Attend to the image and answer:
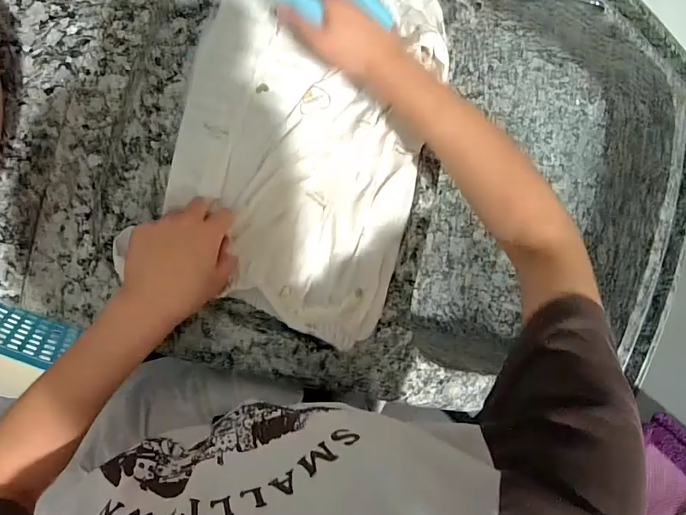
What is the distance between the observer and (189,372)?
0.434 meters

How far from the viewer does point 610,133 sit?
2.254ft

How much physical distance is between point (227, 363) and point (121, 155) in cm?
20.6

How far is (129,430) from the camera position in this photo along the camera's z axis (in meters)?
0.395

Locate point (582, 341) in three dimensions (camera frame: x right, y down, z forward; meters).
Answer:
(0.142, 0.050, 0.240)

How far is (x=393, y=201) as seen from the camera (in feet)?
1.467

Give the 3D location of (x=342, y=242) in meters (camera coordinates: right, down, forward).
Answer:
(0.000, -0.014, 0.432)

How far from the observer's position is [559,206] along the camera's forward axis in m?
0.327

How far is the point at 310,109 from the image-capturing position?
42.9cm

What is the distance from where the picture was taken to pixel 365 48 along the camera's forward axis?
1.197ft

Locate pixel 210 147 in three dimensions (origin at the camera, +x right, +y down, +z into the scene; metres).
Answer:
(-0.117, -0.099, 0.393)

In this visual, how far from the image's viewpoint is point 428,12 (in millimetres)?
450

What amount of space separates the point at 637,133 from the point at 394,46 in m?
0.515

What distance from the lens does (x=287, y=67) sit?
0.421 m

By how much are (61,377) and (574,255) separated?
380 mm
